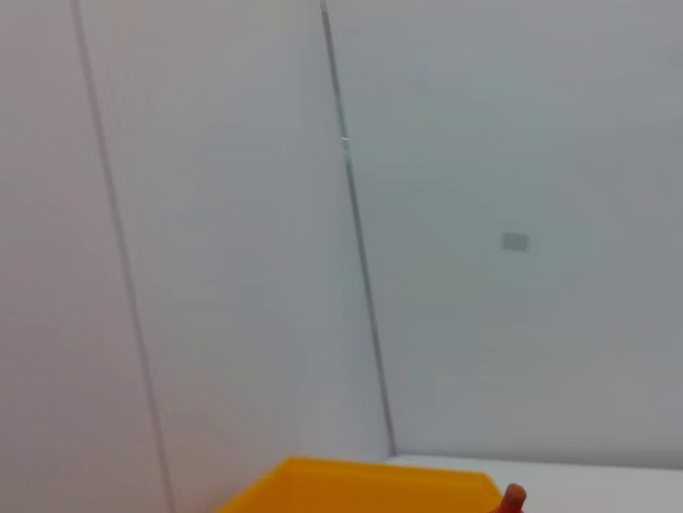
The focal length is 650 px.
Prompt: How far away does the spot at pixel [570, 409] sit from the point where this was shot?
Response: 77.8 centimeters

Prompt: How much distance separates the camera from the spot at pixel [54, 279]?
Response: 44.7 centimeters

Prompt: the spot at pixel [477, 153] further than 50 centimeters from cam
(yes/no)
Response: yes

